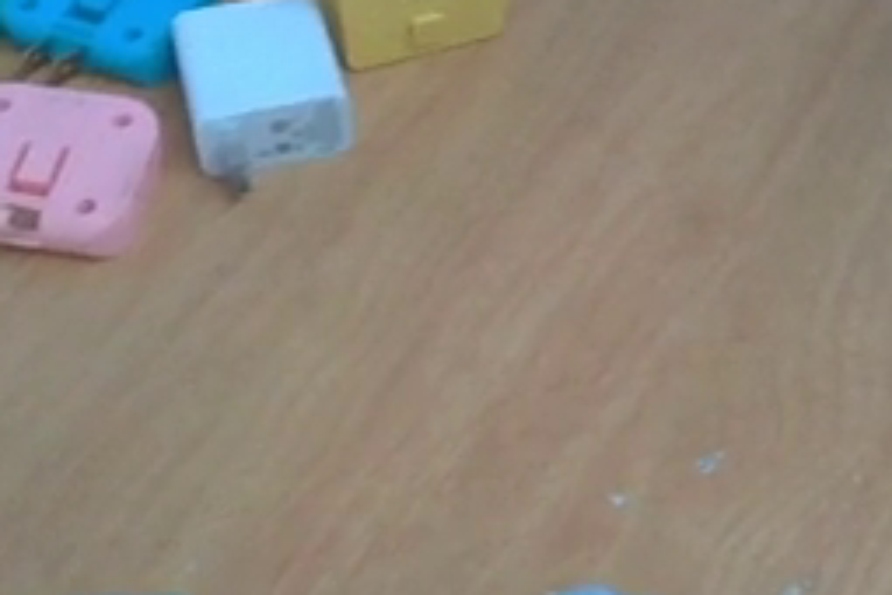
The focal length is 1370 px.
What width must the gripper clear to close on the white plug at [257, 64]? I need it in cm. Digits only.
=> 4.9
